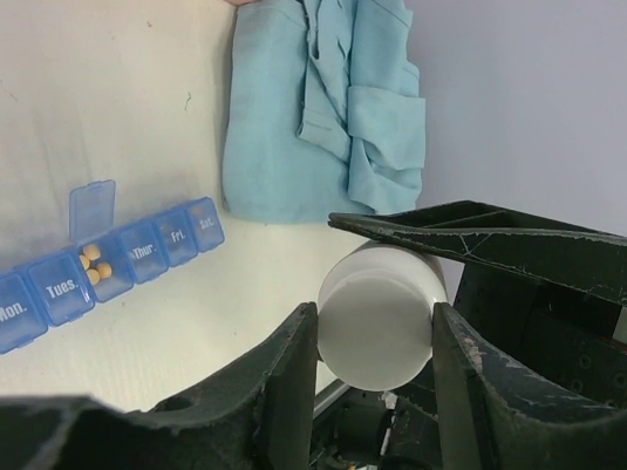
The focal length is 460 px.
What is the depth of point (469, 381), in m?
0.08
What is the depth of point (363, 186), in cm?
54.6
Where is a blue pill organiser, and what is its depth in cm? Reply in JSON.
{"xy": [50, 290], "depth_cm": 25.4}
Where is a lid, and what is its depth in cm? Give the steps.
Pixel: (91, 201)
Edge pixels: (69, 211), (113, 211)
Size in pixels = 113 − 69 = 44 px
Actual size ≈ 2.4 cm
Depth = focal length × actual size ÷ size in pixels = 460 × 2.4 ÷ 44 = 25.1 cm
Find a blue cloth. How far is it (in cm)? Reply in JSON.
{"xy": [326, 130], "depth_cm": 50.8}
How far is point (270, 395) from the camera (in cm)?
7.9
